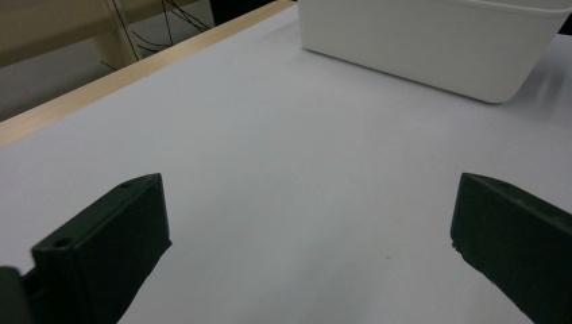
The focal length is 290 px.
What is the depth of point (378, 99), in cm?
32.7
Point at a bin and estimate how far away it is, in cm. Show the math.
Pixel: (433, 41)
Endpoints: (315, 51), (544, 51)
Span in the image = 544 − 315 = 229 px
True span ≈ 24.1 cm
Depth = focal length × true span ÷ span in the image = 290 × 24.1 ÷ 229 = 30.5 cm
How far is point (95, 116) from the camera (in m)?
0.315
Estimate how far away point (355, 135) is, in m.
0.284
